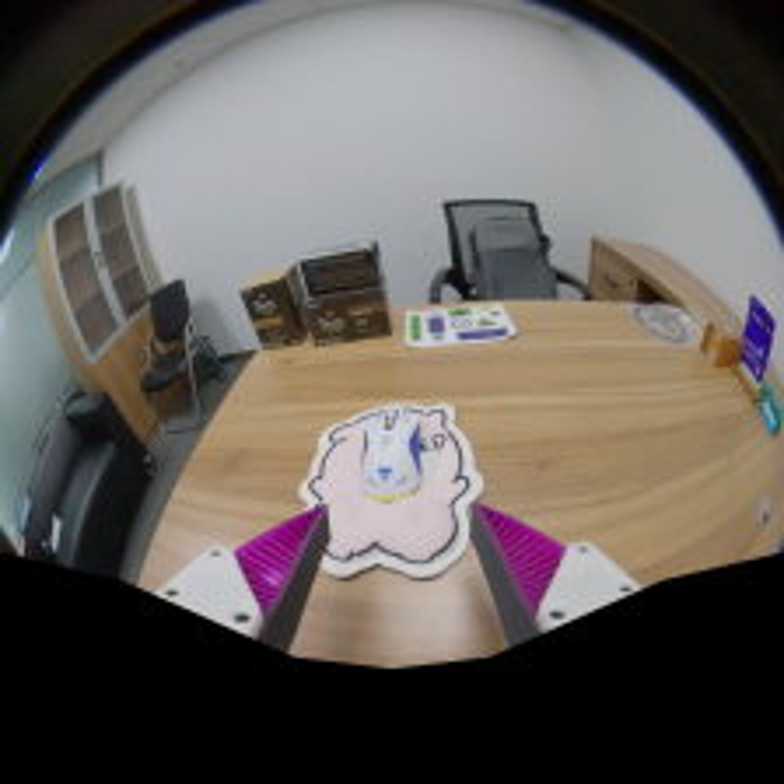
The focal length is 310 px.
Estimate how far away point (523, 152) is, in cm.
111.0
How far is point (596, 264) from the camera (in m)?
1.091
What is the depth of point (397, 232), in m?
1.519
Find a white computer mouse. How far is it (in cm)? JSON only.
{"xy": [390, 456], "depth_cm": 30.4}
